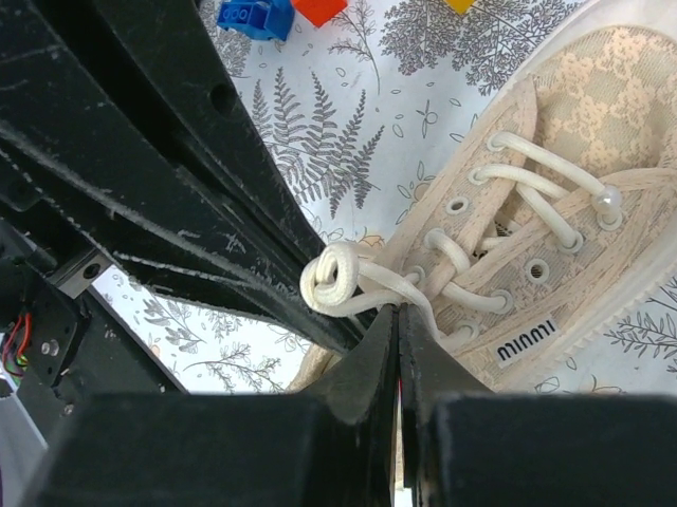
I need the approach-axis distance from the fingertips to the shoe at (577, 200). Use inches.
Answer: 1.4 inches forward.
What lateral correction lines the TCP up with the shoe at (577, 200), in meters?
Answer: Maybe 0.061 meters right.
